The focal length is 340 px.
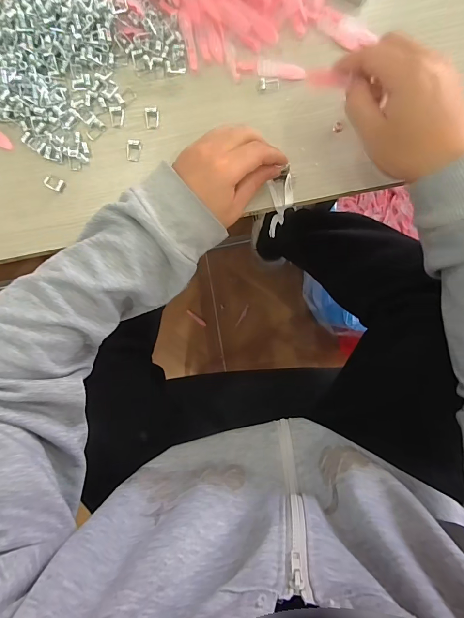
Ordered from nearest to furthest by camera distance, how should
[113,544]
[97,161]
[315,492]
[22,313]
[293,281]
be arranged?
[113,544] < [22,313] < [315,492] < [97,161] < [293,281]

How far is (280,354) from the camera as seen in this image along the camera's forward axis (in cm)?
112.5

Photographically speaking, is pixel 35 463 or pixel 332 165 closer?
pixel 35 463

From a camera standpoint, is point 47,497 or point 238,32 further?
point 238,32

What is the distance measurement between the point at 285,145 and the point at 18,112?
31.8 centimetres

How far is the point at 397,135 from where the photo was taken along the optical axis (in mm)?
281

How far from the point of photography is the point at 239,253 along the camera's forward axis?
3.735 ft

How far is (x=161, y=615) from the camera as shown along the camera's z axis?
229 mm

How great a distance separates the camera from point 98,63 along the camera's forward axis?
40.4 centimetres

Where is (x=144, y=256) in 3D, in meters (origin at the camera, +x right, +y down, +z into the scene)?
(-0.084, -0.051, 0.326)

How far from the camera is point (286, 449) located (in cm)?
41.1

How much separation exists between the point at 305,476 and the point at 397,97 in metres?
0.376

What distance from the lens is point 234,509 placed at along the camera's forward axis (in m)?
0.338

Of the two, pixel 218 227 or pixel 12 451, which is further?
pixel 218 227

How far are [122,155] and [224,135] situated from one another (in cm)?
14.6

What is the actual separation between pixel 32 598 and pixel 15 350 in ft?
0.580

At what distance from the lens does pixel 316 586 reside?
0.221 meters

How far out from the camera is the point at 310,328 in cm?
110.2

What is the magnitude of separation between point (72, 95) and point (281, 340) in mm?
883

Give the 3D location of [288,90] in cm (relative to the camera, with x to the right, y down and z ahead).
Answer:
(6.5, -24.9, 38.7)

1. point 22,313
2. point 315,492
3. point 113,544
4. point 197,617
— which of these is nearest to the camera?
point 197,617

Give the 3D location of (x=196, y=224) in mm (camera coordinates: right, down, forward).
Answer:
(-34, -81, 326)

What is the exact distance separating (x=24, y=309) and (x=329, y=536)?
31.4cm
